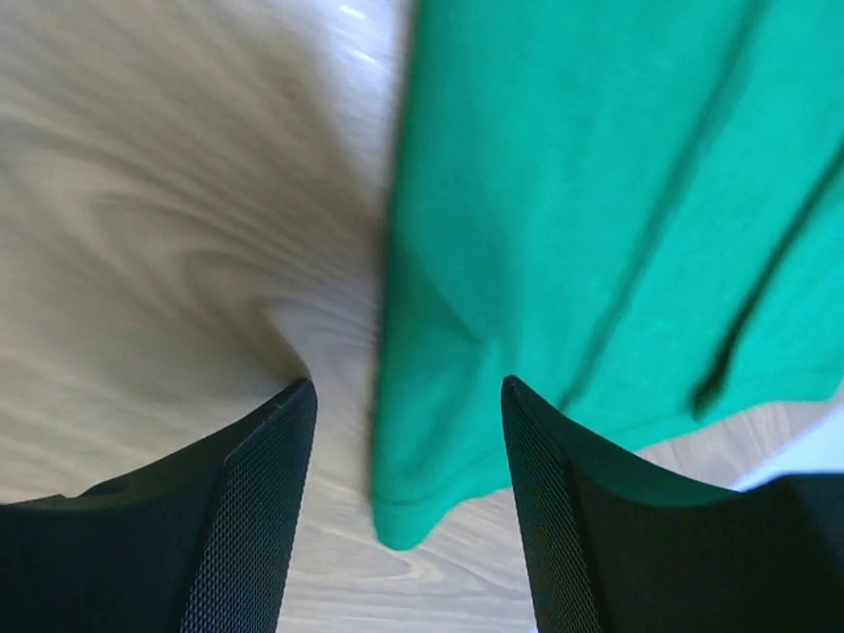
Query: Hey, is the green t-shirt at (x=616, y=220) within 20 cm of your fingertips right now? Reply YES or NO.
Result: YES
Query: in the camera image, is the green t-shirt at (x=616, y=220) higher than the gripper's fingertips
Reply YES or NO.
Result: YES
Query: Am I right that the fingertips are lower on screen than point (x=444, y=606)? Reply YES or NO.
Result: NO
